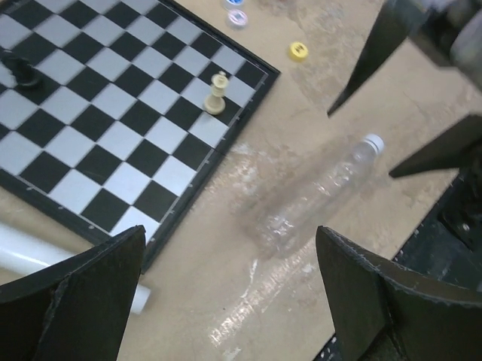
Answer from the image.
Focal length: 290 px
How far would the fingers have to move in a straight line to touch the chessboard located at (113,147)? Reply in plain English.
The separation between the fingertips and the chessboard located at (113,147) measures 227 mm.

